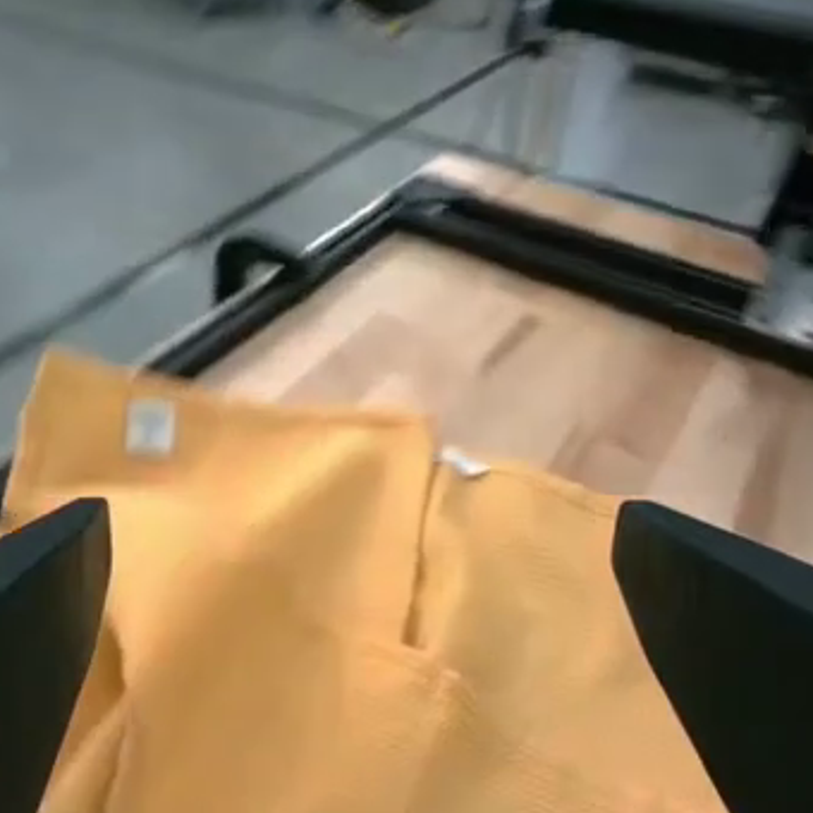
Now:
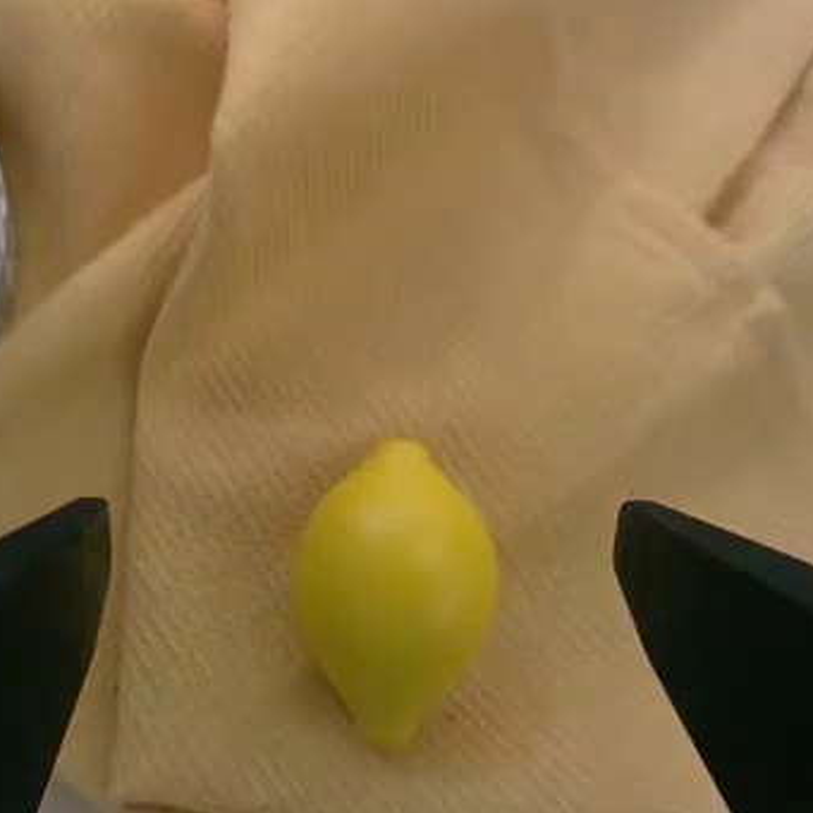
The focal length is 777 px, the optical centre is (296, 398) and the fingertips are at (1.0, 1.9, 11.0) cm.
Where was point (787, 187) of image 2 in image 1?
[436, 612]
